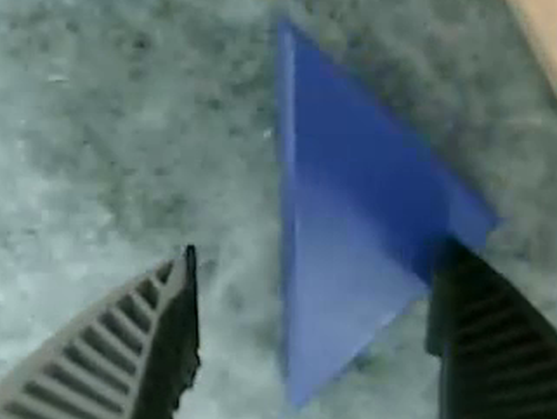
The dark blue triangle at (347,211) has a depth from the camera of 12.0 cm.
Seen from the camera, point (498,14) lies at a depth of 11.6 cm.
Going straight from point (502,87) to the dark blue triangle at (347,211) covers 3.1 cm.
The depth of point (122,362) is 10.0 cm.
Along the camera's viewing axis, point (484,6) is 11.5 cm out.
The distance from the camera to point (328,188) is 11.8 cm.
Point (236,185) appears at a camera distance of 12.6 cm.
Point (502,87) sits 12.0 cm from the camera.
